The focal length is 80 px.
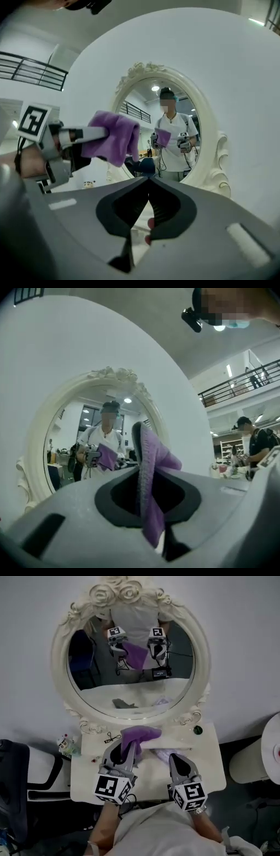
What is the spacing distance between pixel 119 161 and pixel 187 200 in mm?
161

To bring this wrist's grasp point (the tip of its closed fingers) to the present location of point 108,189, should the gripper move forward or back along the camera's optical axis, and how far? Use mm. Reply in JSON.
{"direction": "back", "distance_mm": 34}

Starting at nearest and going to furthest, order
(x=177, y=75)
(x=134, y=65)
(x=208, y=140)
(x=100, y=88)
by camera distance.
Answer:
1. (x=208, y=140)
2. (x=177, y=75)
3. (x=134, y=65)
4. (x=100, y=88)

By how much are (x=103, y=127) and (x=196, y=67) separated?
1.395ft

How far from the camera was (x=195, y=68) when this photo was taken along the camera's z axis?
234 mm

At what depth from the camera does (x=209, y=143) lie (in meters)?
0.226

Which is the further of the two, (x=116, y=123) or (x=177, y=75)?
(x=177, y=75)

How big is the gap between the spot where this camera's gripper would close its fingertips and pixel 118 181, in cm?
40.0

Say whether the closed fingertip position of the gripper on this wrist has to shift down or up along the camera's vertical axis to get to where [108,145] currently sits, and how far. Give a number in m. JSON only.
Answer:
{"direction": "up", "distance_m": 0.039}

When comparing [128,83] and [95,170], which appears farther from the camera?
[95,170]

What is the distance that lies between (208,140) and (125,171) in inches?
16.97

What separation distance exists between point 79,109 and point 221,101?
101.7 cm

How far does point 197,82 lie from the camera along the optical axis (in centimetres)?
23.4

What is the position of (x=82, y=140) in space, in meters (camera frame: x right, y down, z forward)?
(-0.117, 0.001, 0.155)

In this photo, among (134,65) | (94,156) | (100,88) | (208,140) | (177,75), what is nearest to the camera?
(94,156)

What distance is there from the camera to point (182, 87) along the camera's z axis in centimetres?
27.9

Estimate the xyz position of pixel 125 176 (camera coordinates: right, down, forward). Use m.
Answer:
(-0.081, 0.201, 0.431)

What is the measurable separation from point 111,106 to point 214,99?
501mm

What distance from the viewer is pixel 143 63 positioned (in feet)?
1.081

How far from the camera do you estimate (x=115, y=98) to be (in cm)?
44.1

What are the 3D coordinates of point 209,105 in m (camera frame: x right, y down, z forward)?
(0.239, -0.123, 0.217)

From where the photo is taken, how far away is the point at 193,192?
6.0 cm

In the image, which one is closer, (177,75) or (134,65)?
(177,75)

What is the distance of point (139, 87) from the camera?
0.410 metres

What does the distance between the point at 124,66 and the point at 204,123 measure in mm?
553

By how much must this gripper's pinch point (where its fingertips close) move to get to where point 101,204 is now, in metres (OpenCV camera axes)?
(-0.036, -0.003, -0.057)

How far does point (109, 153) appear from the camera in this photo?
0.599 feet
